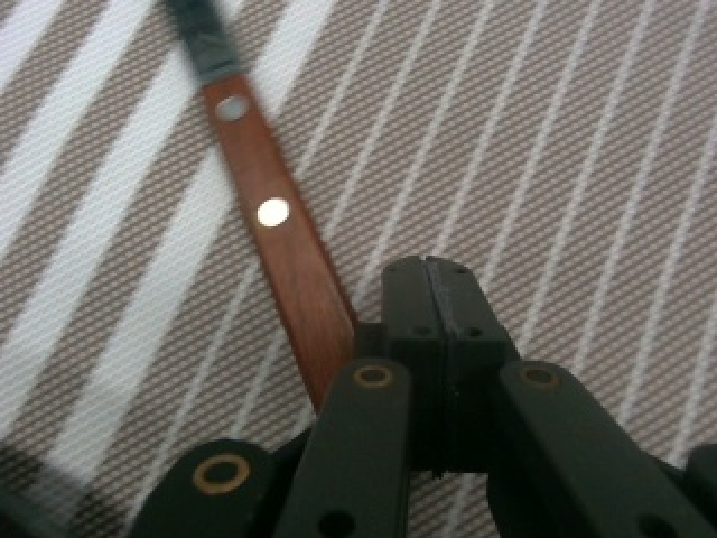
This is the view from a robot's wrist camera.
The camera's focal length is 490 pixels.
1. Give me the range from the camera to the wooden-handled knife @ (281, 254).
0.103 m
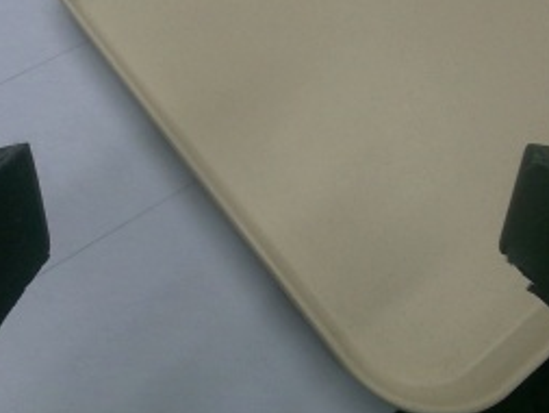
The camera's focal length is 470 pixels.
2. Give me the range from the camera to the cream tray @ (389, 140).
0.195 m
